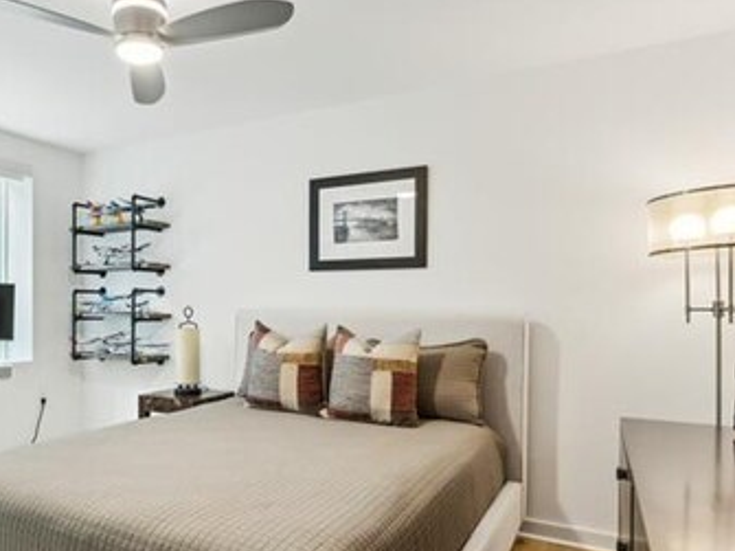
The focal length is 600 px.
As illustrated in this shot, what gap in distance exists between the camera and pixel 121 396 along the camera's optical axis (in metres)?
4.38

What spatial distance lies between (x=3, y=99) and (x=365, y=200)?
2.30m

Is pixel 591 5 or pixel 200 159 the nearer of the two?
pixel 591 5

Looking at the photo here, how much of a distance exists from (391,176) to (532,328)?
114cm

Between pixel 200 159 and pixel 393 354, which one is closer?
pixel 393 354

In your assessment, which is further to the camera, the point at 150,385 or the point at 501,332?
the point at 150,385

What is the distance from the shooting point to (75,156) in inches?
179

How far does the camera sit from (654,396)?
3.13m

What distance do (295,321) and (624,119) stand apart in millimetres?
2004

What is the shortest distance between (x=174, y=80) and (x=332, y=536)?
2626 millimetres

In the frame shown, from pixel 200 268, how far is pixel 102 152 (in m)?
1.40

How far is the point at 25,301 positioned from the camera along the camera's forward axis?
4.09 meters

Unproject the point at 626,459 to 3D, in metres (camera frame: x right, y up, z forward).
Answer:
(0.78, -0.58, 2.09)

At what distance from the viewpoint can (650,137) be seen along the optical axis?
10.5 ft

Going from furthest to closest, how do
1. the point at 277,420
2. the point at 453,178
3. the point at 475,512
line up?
the point at 453,178 → the point at 277,420 → the point at 475,512

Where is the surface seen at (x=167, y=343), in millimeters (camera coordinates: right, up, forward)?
(-1503, -510, 4237)

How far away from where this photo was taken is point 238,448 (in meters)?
2.23

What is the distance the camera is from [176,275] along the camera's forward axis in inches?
166

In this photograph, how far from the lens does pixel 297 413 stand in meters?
3.05

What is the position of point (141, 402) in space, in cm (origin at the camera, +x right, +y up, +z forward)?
(-147, -83, 364)

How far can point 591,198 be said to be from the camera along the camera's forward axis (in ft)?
10.7

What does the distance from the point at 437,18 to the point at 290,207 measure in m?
1.58

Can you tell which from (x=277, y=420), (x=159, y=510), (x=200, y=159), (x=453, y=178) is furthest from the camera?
(x=200, y=159)
